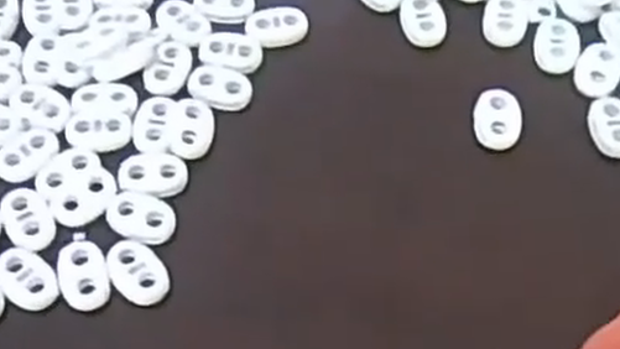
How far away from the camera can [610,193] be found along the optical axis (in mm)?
323

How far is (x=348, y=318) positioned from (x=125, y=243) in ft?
0.241

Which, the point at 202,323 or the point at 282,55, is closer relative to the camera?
the point at 202,323

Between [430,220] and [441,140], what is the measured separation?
0.030 metres

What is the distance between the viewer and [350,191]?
0.321m

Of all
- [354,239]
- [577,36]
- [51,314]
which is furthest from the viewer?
[577,36]

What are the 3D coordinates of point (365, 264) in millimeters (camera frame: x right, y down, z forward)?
(18, 29, 310)

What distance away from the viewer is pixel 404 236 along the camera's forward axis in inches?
12.44

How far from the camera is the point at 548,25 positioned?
34.9 centimetres

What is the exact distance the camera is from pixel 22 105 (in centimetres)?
32.0

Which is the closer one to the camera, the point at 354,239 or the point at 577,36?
the point at 354,239

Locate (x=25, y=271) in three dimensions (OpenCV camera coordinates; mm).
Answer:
(-87, 30, 288)

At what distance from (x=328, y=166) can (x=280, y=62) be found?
0.044 metres

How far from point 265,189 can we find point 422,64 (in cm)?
7.7

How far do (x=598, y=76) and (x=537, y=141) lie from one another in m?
0.034

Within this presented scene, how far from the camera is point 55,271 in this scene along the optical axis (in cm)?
28.9

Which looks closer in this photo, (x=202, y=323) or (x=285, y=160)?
(x=202, y=323)

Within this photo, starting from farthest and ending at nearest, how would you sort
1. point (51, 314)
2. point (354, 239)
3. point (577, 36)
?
point (577, 36)
point (354, 239)
point (51, 314)

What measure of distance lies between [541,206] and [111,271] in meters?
0.142

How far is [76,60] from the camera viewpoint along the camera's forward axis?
327mm

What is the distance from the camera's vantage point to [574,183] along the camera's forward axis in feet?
1.064

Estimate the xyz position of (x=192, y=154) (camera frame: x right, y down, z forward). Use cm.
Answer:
(-3.9, -0.7, 31.5)

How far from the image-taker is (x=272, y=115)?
0.329 metres
